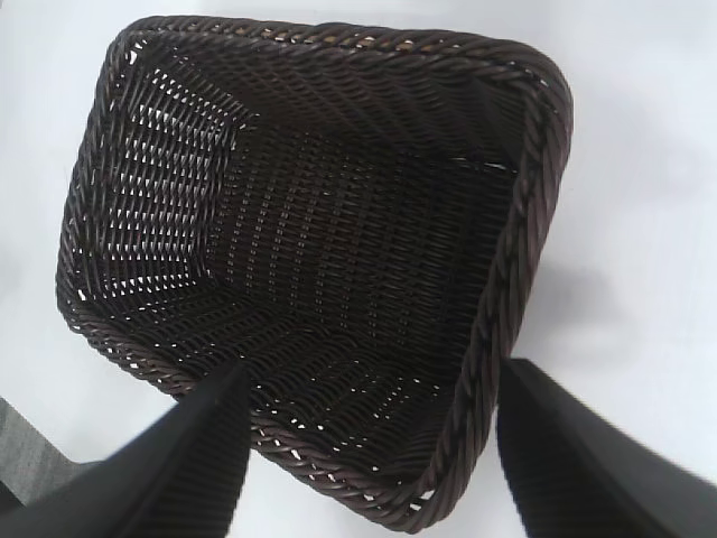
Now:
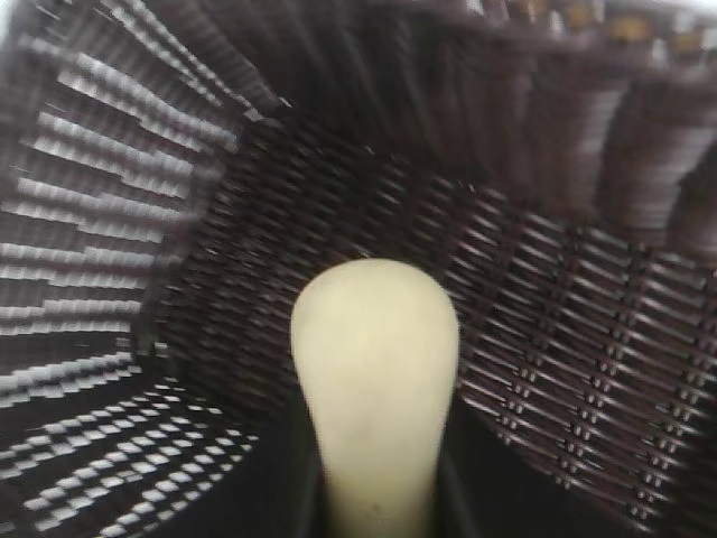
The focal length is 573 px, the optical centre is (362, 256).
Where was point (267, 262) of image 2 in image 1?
[256, 208]
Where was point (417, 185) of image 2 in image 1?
[328, 147]
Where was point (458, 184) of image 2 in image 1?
[349, 141]
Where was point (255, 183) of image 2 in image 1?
[247, 166]
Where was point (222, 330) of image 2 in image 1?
[237, 251]
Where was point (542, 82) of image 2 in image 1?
[313, 70]
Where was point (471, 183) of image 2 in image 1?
[354, 138]
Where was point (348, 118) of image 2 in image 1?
[283, 116]
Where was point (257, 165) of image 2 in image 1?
[247, 155]
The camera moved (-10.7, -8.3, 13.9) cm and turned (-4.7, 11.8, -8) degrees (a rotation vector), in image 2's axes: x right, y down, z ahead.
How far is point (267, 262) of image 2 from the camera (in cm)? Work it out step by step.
Match in image 1: (256, 208)
Lens distortion: small
With the camera's turn undone = (256, 208) rotated by (4.7, -11.8, 8) degrees = (137, 132)
Parallax in x = 137 - 267 = -130 px
Pixels from centre = 137 - 362 = -225 px
Depth = (focal length * move right - pixels from centre * move ahead) / parallax = (573 * (-10.7) - (-225) * 13.9) / (-130) = (-6131.1 - (-3127.5)) / (-130) = -3003.6 / (-130) = 23.1 cm
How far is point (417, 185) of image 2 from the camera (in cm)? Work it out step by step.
Match in image 1: (328, 147)
Lens distortion: small
With the camera's turn undone = (328, 147) rotated by (4.7, -11.8, 8) degrees = (225, 81)
Parallax in x = 225 - 417 = -192 px
Pixels from centre = 225 - 362 = -137 px
Depth = (focal length * move right - pixels from centre * move ahead) / parallax = (573 * (-10.7) - (-137) * 13.9) / (-192) = (-6131.1 - (-1904.3)) / (-192) = -4226.8 / (-192) = 22.0 cm
